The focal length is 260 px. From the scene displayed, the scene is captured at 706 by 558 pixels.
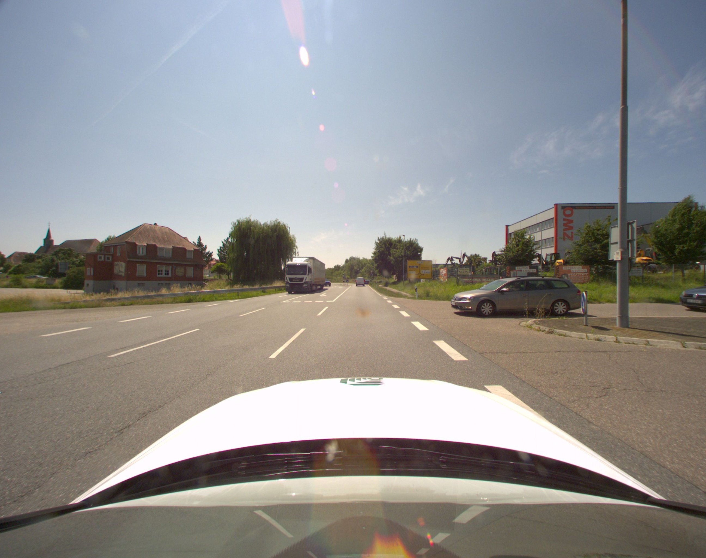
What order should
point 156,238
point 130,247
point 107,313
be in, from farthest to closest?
point 156,238 → point 130,247 → point 107,313

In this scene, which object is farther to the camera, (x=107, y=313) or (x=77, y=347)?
(x=107, y=313)

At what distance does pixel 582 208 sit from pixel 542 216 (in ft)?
19.9

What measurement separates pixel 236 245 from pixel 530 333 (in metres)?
54.2

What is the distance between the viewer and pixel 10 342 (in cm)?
686

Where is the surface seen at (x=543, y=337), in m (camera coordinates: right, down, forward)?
(4.56, 1.46, 6.49)

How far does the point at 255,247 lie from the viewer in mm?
50993

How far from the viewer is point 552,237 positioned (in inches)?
1908

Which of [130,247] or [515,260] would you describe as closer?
[515,260]

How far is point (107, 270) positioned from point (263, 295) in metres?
42.0

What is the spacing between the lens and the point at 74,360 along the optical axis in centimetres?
511

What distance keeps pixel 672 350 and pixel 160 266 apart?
201 ft

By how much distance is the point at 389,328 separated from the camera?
786 cm

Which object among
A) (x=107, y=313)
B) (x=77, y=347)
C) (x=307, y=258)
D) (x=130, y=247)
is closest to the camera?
(x=77, y=347)

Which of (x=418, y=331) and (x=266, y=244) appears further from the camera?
(x=266, y=244)

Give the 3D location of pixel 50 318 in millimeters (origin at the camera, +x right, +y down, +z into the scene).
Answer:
(-14130, 1844, 12140)

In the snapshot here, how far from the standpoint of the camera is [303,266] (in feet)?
92.7

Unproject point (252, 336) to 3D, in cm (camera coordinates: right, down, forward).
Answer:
(-280, 155, 700)

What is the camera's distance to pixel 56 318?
11.7 metres

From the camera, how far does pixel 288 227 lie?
52.2m

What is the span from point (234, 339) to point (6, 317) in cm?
1544

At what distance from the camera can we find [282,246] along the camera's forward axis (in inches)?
2014

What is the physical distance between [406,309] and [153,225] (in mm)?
59064
